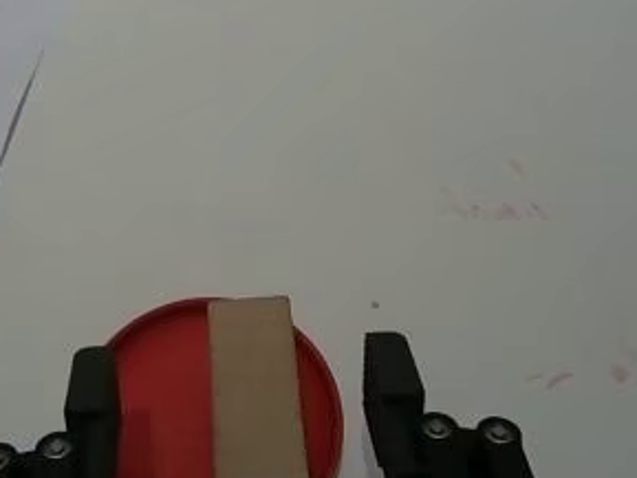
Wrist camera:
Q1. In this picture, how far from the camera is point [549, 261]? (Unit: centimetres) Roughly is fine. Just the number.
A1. 25

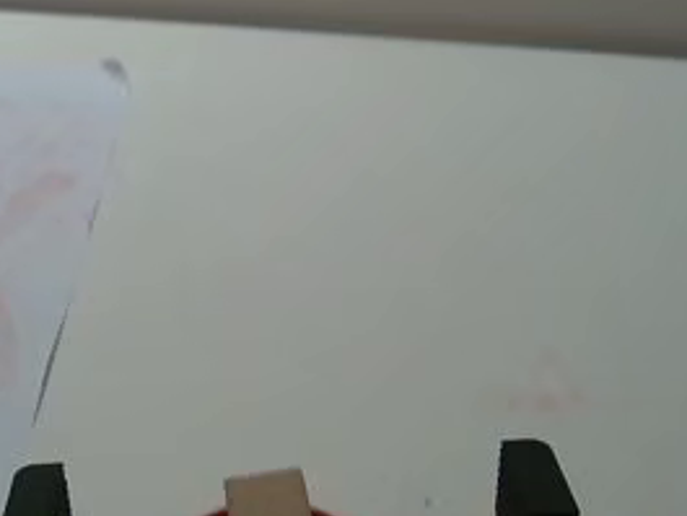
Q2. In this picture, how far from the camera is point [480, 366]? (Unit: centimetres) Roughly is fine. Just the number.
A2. 31

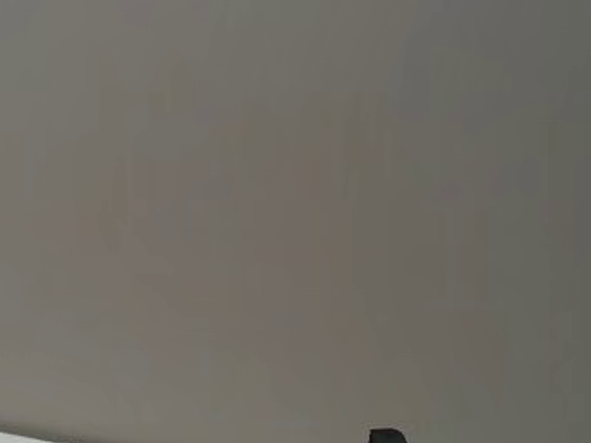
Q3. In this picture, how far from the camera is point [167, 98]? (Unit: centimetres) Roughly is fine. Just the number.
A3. 37

